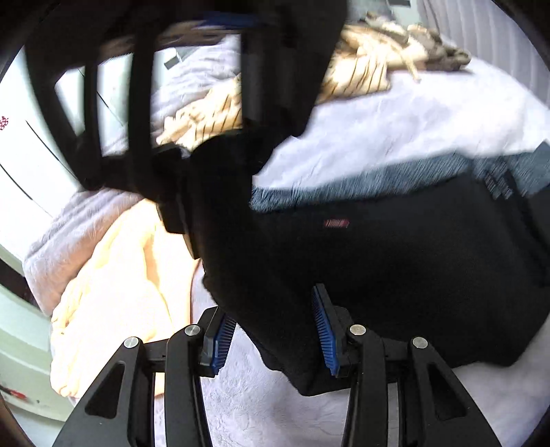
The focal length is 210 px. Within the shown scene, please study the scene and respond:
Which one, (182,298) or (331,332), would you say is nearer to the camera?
(331,332)

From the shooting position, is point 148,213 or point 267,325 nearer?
point 267,325

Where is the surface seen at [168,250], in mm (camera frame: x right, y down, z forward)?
(-167, 27, 301)

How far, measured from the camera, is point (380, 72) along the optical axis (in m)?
0.323

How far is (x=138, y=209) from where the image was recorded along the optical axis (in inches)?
15.83

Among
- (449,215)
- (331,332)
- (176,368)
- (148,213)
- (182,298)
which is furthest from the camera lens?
(148,213)

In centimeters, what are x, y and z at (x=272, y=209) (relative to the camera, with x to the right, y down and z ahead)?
(-0.4, -2.9, 25.9)

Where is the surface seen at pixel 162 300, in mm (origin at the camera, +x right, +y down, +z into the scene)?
(-157, 93, 252)

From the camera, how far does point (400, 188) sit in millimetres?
218

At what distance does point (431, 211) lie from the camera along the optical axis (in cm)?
18.8

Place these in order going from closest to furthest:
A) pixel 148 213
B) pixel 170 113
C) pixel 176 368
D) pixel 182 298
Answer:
pixel 176 368, pixel 182 298, pixel 148 213, pixel 170 113

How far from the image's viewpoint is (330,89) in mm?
358

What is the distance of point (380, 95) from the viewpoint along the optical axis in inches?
13.27

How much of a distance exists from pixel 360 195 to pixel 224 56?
0.920m

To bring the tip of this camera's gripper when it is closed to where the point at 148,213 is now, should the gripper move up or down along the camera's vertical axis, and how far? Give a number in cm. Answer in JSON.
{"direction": "up", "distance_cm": 7.6}

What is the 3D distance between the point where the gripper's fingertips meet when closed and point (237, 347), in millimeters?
112

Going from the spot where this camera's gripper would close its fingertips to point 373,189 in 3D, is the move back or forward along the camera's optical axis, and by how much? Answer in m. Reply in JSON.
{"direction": "forward", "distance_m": 0.098}

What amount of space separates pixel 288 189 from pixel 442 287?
0.710 ft

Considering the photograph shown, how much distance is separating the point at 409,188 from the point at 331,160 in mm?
115

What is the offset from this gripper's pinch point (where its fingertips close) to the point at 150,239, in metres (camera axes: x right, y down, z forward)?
(-0.228, -0.024, 0.205)

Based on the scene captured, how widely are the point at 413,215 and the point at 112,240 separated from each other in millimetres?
559

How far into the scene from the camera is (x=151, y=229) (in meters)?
0.347

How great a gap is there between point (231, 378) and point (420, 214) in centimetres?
26.6

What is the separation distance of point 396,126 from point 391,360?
1.154 ft

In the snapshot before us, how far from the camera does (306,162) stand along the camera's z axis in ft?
0.971

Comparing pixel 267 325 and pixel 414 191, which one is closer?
pixel 267 325

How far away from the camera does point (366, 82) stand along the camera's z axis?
1.106 ft
